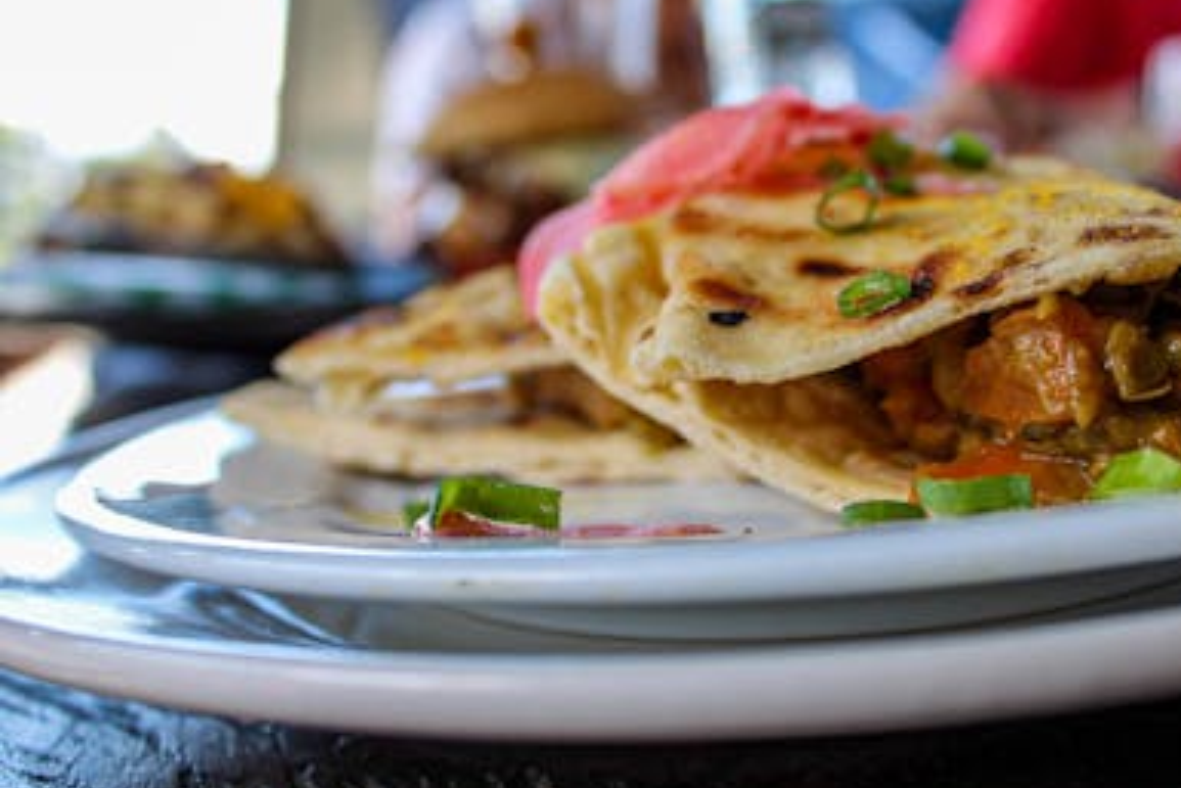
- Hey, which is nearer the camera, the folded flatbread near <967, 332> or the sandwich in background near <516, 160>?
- The folded flatbread
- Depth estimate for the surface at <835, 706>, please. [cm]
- ~27.5 cm
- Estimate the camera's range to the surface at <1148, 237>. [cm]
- ~36.2 cm
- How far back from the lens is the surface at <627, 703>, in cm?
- ~27.8 cm
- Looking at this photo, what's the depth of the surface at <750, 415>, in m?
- ~0.405 m
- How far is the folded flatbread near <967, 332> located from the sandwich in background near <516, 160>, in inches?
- ~23.1 in
